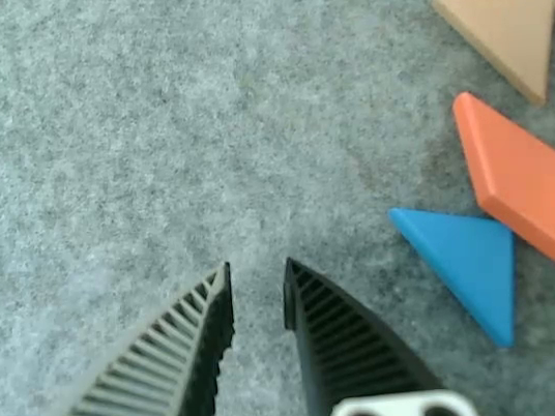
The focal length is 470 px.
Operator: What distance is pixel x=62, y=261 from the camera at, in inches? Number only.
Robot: 5.4
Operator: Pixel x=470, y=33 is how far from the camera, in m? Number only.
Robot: 0.134
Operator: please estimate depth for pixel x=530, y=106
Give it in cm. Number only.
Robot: 13.1
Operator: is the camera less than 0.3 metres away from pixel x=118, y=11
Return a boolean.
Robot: true
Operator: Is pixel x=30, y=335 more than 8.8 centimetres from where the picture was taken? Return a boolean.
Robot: true
